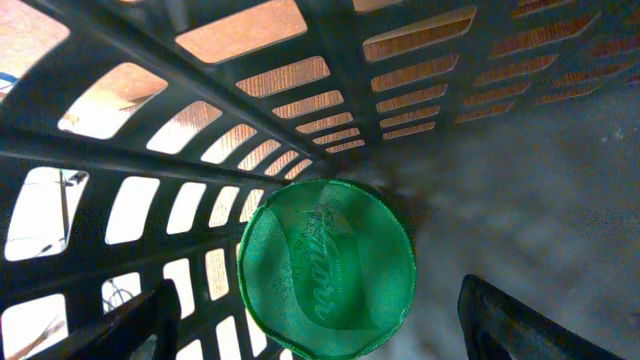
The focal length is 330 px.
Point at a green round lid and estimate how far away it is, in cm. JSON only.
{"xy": [327, 263], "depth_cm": 11.7}
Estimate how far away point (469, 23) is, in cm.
7.9
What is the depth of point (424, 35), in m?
0.08
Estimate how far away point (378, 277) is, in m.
0.11
